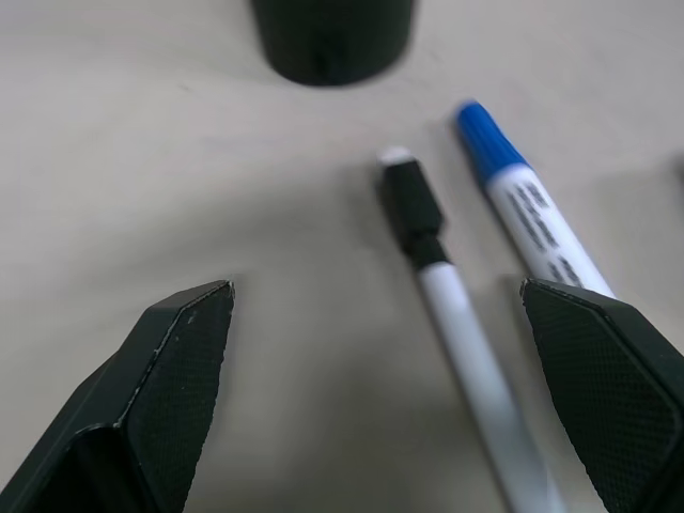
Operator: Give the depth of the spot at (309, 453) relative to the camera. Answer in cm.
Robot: ~8.8 cm.
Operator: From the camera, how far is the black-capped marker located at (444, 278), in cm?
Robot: ~10.3 cm.
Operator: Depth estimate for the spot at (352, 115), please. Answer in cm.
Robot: ~14.2 cm.
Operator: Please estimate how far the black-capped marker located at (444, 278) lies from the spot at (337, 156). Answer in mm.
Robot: ~54 mm.
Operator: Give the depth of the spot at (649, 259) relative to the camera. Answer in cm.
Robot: ~11.3 cm.
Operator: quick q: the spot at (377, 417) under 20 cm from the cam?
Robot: Yes.
